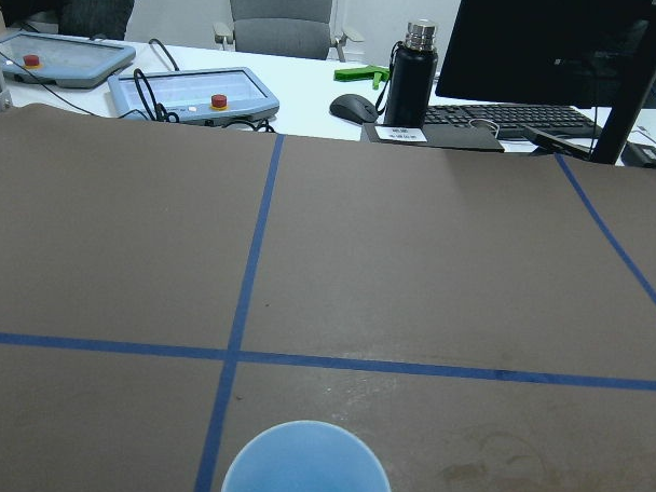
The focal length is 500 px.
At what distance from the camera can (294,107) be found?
1.041 meters

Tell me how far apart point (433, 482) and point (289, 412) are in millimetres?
105

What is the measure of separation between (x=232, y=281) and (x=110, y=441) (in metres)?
0.171

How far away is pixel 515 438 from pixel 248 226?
0.315m

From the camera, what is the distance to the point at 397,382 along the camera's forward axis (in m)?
0.380

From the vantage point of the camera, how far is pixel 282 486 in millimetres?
257

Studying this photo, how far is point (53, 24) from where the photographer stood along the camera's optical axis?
1.429 m

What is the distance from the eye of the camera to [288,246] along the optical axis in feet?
1.640

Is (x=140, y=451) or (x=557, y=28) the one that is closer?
(x=140, y=451)

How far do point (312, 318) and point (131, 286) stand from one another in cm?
16.1

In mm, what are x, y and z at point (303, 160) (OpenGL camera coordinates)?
(-32, 112, -647)

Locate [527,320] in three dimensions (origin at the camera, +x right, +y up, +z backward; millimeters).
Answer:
(179, -68, -450)

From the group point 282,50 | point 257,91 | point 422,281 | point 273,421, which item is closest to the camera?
point 273,421

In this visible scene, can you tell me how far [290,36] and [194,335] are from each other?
1953mm

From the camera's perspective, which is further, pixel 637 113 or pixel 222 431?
pixel 637 113

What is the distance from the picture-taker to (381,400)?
366 mm

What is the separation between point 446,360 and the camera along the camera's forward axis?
40.3 cm

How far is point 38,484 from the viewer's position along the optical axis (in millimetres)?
294

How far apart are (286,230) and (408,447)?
0.849 feet

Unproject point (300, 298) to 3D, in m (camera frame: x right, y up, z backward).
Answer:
(-0.025, -0.047, -0.443)

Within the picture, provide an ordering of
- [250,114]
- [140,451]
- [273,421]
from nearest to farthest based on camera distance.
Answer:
1. [140,451]
2. [273,421]
3. [250,114]

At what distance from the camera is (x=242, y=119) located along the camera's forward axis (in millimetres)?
931
